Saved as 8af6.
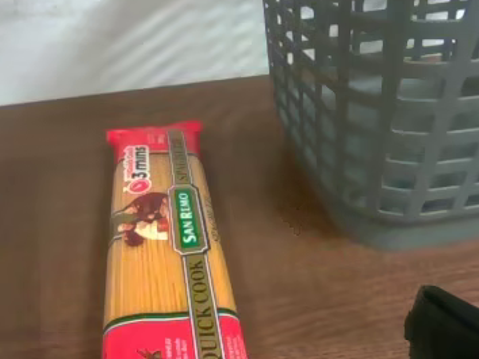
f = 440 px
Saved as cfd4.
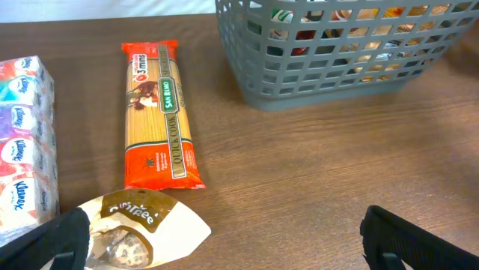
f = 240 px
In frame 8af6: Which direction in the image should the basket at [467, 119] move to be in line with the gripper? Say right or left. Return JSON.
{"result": "left"}
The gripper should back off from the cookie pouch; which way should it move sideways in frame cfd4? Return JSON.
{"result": "right"}
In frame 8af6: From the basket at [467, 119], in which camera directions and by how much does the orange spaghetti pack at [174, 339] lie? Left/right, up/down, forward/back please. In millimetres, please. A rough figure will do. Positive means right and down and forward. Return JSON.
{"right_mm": -177, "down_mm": 127, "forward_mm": -12}
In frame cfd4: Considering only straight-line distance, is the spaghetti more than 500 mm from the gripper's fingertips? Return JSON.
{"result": false}
